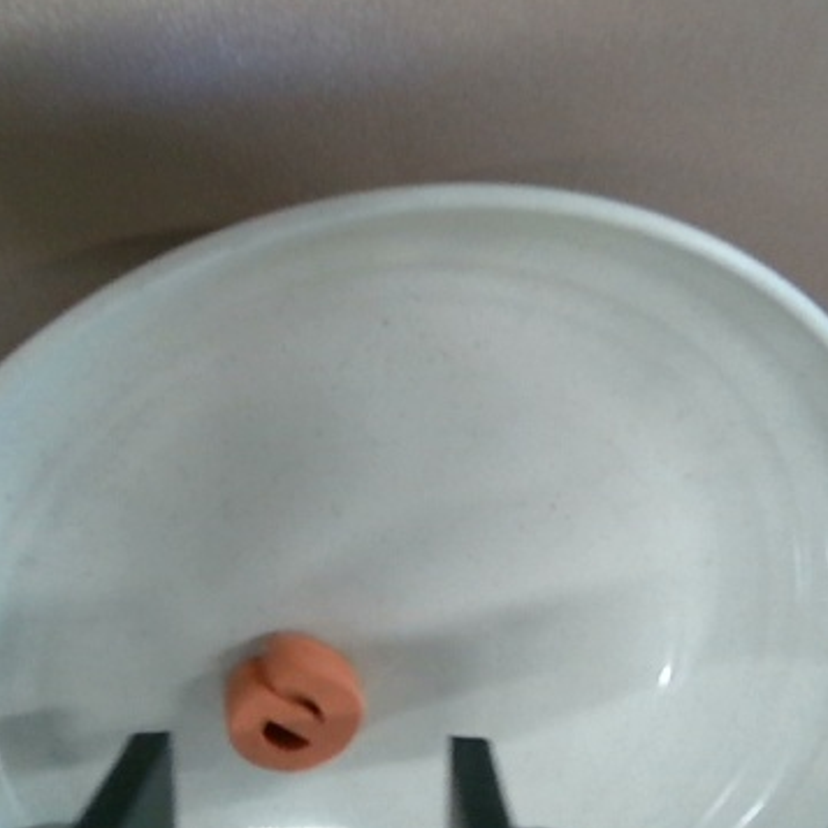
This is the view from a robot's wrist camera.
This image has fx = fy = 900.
lateral gap from the jaws to the beige plate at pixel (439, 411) (mm; count right as positive): 22
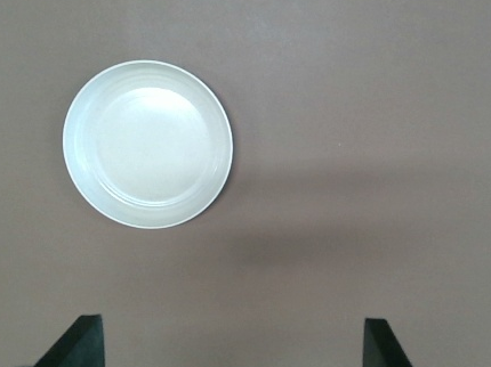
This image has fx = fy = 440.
lateral gap from the jaws to the beige plate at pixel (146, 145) (mm; positive means right): -131
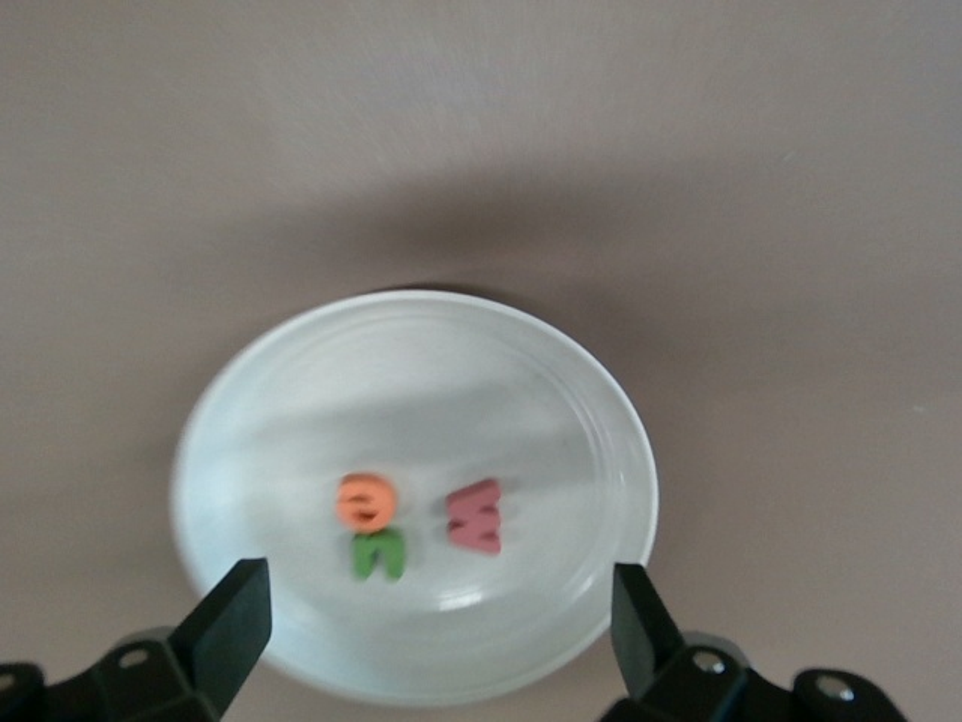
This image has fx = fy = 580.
lateral gap from the jaws to the beige plate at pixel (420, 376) (mm; positive means right): -15
